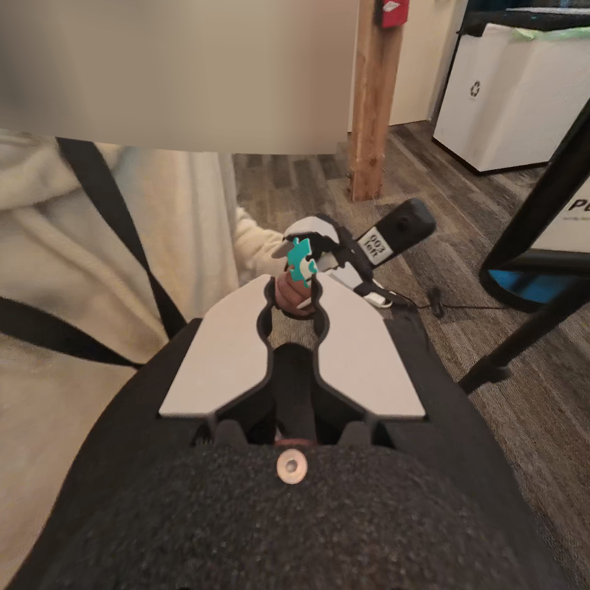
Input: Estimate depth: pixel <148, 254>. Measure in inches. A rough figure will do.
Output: Maybe 10 in.
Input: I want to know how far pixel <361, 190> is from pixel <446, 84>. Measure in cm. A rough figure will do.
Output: roughly 188 cm
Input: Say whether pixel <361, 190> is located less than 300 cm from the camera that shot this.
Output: Yes.
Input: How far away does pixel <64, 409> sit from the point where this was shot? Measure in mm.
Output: 184 mm, roughly.
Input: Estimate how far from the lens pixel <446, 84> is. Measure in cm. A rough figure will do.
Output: Maybe 249 cm.
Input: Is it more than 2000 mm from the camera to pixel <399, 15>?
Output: No.
